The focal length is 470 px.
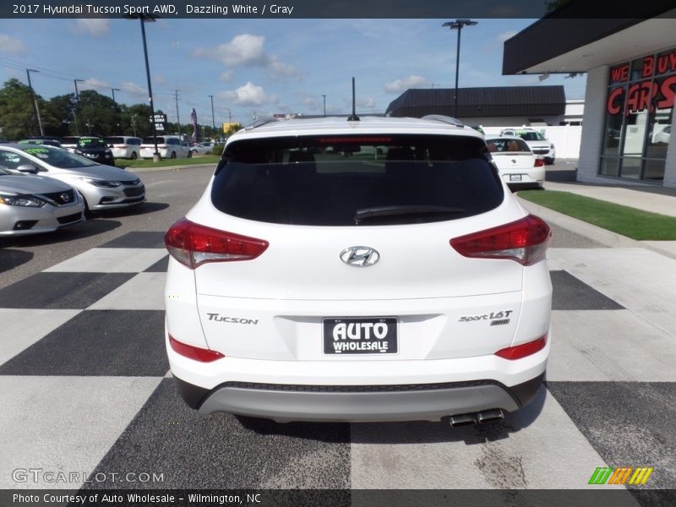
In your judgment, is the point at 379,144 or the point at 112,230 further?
the point at 112,230

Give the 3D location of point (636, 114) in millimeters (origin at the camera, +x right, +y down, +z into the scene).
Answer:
(9552, -4445, 14984)

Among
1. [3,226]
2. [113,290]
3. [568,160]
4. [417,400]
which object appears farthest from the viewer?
[568,160]

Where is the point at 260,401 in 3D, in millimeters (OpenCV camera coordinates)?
(-349, 669, 2113)

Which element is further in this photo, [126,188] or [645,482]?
[126,188]

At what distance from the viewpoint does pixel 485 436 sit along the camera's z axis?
2.68m

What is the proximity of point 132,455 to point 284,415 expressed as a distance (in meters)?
1.02

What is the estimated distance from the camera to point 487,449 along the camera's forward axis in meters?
2.56

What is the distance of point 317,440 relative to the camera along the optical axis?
8.72ft

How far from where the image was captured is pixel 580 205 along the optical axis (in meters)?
10.0

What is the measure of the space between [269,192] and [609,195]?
1232cm

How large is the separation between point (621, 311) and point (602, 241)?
317cm

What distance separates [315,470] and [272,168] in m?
1.56

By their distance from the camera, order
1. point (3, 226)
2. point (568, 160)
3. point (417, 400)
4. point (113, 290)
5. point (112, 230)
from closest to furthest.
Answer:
point (417, 400)
point (113, 290)
point (3, 226)
point (112, 230)
point (568, 160)

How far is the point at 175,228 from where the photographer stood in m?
2.25

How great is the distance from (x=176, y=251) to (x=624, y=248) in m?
6.91

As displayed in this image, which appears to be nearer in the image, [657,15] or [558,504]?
[558,504]

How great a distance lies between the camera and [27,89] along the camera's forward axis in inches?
2936

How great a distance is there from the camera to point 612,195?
39.5ft

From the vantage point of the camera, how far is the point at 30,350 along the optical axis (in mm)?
3799

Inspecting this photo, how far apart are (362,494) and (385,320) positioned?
90 cm

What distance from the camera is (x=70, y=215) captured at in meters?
7.92

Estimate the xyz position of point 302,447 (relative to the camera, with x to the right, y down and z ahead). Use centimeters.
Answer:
(-19, 108, 260)
